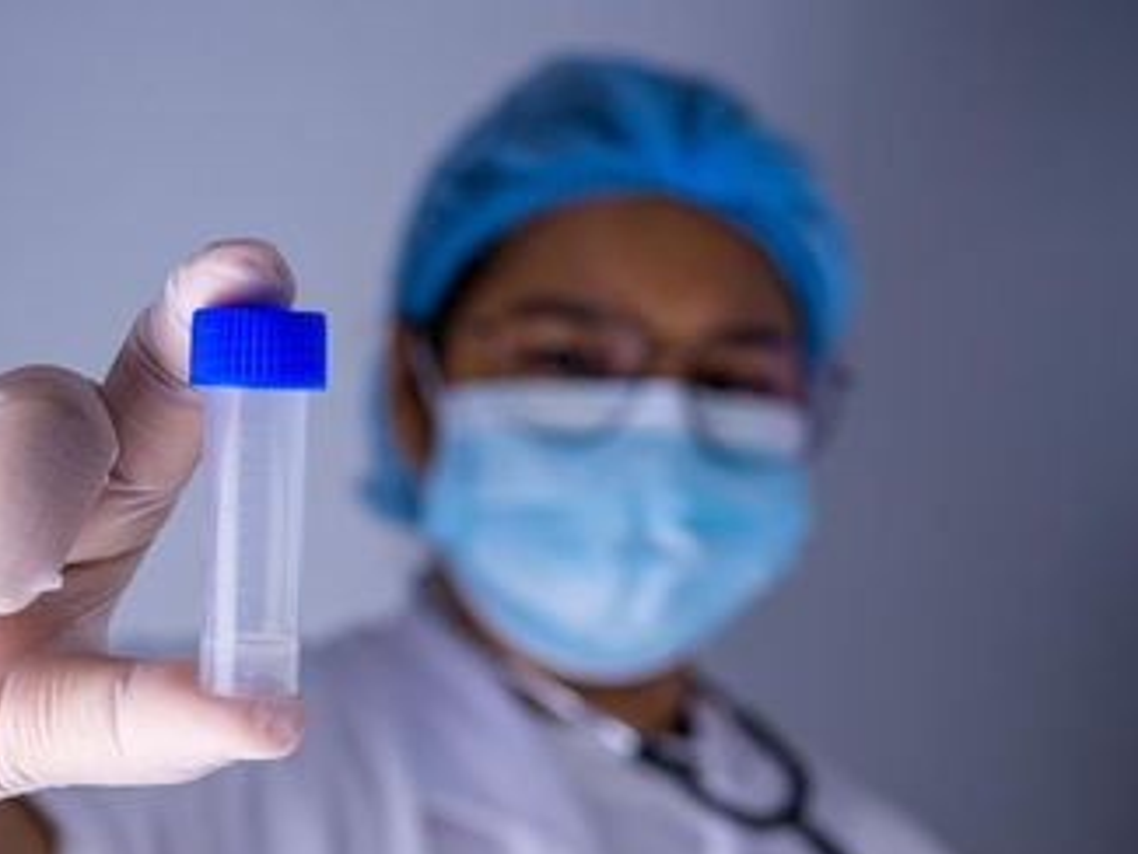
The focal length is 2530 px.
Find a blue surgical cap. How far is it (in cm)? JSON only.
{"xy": [597, 162], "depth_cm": 96.2}
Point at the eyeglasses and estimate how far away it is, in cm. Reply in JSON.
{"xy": [709, 372], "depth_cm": 96.8}
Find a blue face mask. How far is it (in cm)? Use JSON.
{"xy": [614, 516], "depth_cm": 90.6}
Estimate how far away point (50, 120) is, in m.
0.859
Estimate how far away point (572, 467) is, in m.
0.909
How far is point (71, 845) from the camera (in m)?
0.798
